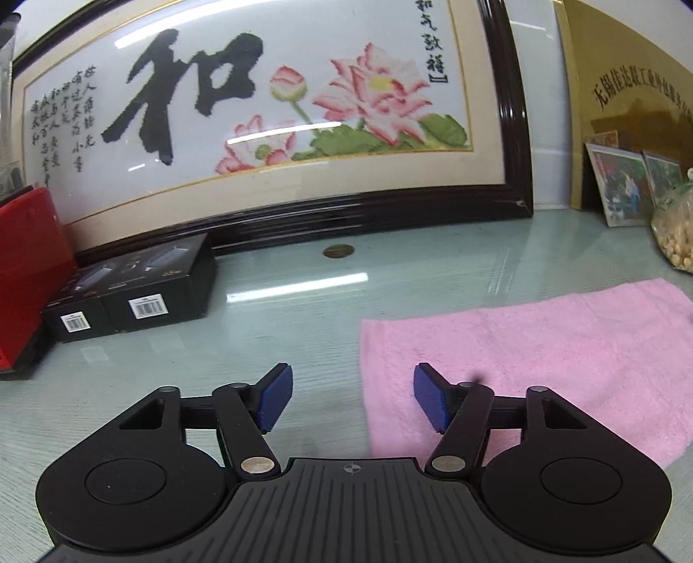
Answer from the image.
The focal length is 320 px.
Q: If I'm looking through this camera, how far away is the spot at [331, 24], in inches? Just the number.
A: 11.4
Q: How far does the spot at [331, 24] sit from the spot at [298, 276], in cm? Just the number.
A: 31.0
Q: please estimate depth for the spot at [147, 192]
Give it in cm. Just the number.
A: 33.7
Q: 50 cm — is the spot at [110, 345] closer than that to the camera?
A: yes
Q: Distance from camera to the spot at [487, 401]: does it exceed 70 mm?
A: yes
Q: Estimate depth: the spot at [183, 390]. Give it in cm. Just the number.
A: 19.9
